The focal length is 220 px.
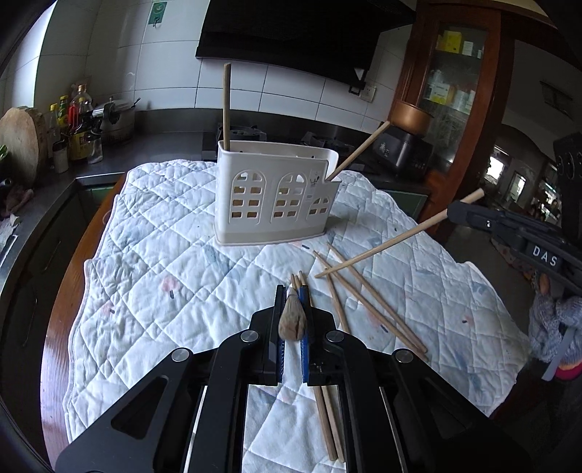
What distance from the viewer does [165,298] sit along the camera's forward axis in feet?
0.750

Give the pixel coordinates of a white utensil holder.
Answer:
[274,192]

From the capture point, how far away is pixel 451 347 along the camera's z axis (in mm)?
241

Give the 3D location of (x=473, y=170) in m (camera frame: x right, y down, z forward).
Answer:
(0.947, -0.344, 0.859)

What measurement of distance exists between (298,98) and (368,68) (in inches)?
17.62

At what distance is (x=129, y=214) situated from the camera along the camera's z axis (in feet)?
1.088

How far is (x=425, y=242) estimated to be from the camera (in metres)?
0.472

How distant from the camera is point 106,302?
0.192 metres

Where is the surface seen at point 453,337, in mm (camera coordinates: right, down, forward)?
(249, 160, 257)

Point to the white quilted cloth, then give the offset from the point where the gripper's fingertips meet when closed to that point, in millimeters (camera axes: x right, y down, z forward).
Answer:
(153, 291), offset (-171, 34, 99)

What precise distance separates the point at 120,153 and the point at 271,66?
796 mm

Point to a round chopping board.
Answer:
(18, 142)

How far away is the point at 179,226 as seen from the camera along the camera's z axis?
0.338 metres

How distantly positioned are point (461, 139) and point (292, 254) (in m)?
1.192

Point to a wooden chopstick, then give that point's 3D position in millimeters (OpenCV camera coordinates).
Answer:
[292, 322], at (0, 35, 86)

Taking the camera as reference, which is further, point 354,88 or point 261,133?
point 354,88

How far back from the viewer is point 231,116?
963mm

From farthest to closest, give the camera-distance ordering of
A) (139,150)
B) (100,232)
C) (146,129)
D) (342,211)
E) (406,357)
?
(146,129) → (139,150) → (342,211) → (100,232) → (406,357)

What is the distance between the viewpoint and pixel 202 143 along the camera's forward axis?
0.785 meters

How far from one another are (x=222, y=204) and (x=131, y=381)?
24.4 cm

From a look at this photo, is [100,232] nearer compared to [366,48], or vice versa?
[100,232]
